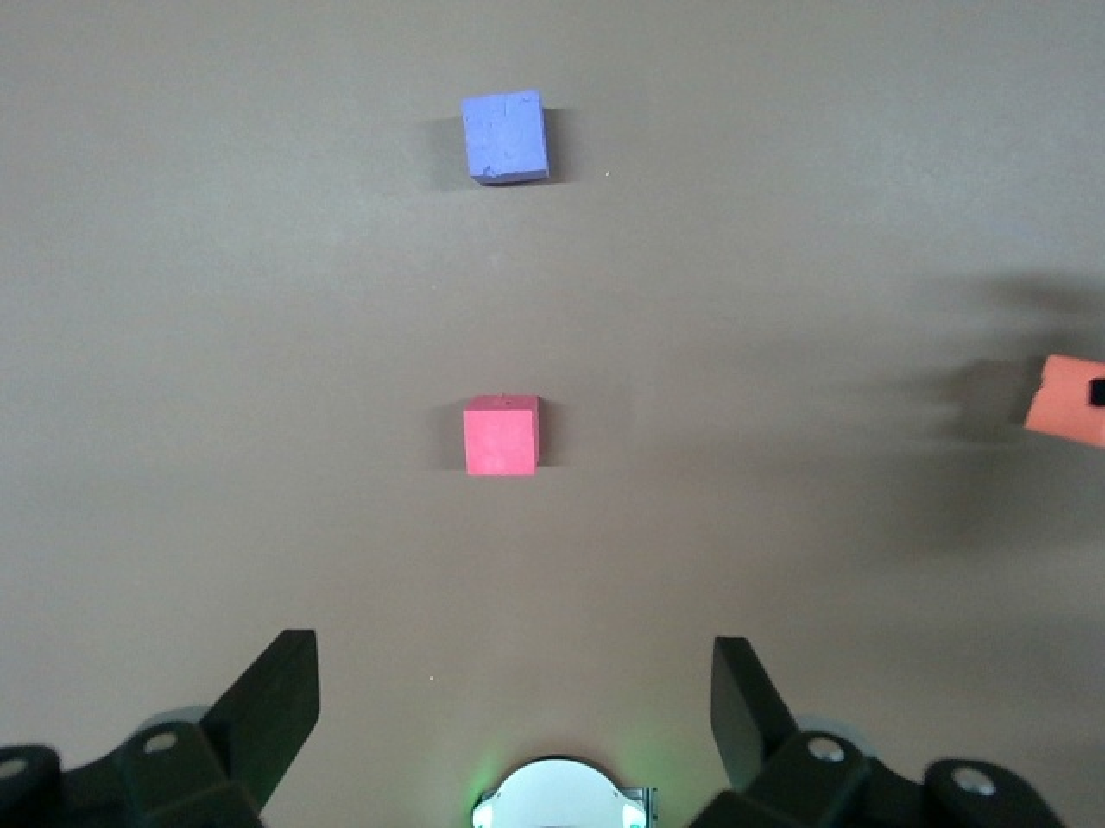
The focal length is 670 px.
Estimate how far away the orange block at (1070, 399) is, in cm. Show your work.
Physical size ≈ 6.7 cm
Opposite edges: (1063, 438), (1079, 359)
Size in the image = sqrt((1079 - 1063)^2 + (438 - 359)^2) = 81 px
Distance from the camera = focal length * physical size / size in the image = 670 * 6.7 / 81 = 55.4 cm
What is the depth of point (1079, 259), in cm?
57.8
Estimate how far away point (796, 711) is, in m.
0.69
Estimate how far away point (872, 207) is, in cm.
57.4
